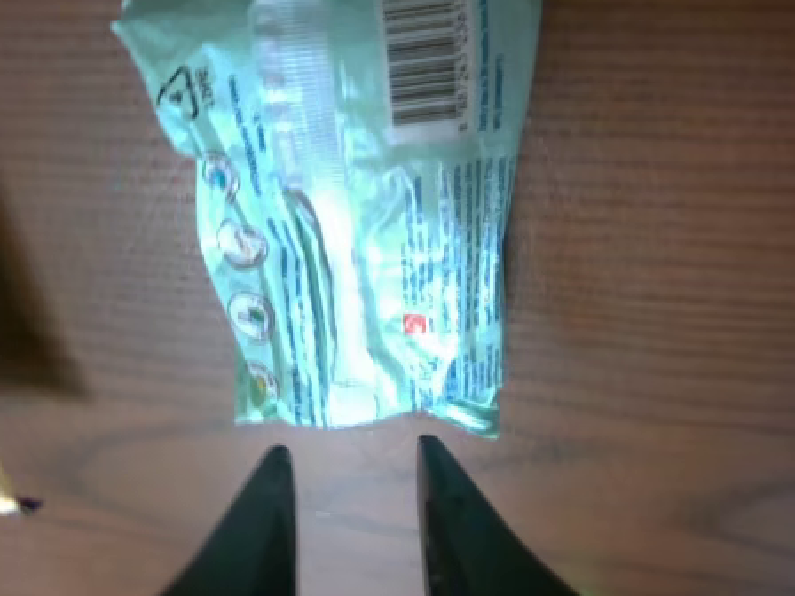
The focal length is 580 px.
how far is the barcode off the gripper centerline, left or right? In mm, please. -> 14 to the right
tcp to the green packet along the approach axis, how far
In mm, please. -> 35
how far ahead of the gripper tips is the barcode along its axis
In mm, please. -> 35
